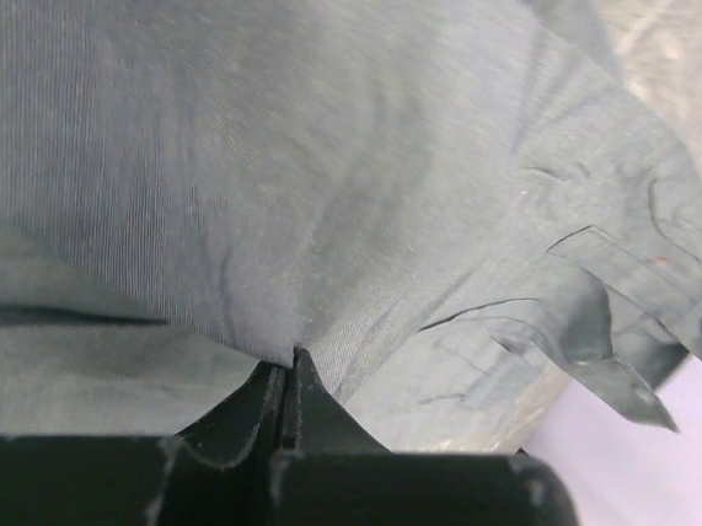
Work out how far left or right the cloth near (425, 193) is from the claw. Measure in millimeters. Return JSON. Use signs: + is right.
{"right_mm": 55}
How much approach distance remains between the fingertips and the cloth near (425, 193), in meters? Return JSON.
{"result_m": 0.088}
